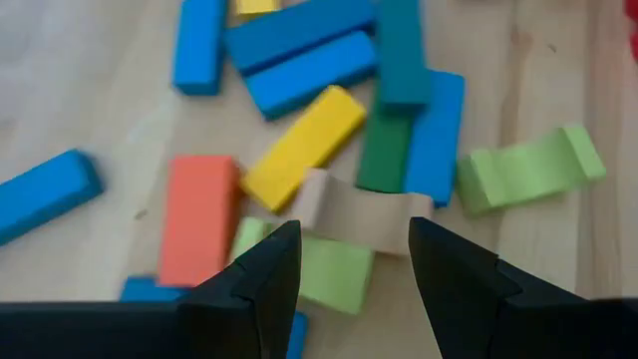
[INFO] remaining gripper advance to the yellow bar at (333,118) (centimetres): 8.0
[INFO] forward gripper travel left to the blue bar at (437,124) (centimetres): 7.8
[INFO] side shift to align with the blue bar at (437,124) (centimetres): 5.2 right
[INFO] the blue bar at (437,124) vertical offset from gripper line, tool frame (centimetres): 2.6 up
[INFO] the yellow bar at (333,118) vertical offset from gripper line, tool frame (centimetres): 2.8 up
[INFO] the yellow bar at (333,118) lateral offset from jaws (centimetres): 0.4 left
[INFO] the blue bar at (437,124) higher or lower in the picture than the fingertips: higher
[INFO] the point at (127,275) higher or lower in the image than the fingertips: lower
